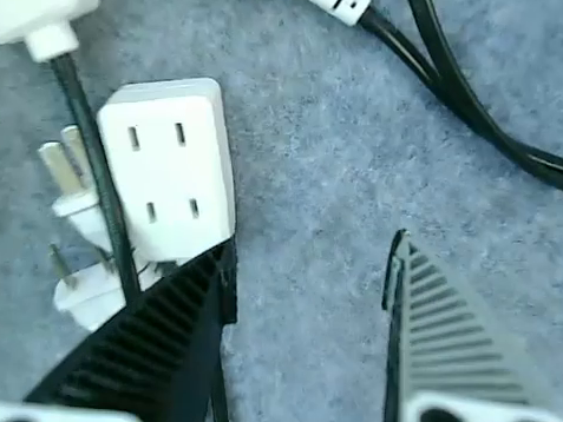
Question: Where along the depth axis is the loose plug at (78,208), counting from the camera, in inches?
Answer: Approximately 6.0in

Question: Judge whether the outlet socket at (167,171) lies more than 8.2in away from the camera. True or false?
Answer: False

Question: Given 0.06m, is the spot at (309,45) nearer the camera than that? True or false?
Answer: False

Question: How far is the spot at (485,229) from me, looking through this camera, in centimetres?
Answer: Approximately 16.7cm

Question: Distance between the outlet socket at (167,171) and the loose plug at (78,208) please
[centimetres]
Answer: Approximately 3.0cm

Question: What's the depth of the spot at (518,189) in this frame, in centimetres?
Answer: Approximately 16.1cm

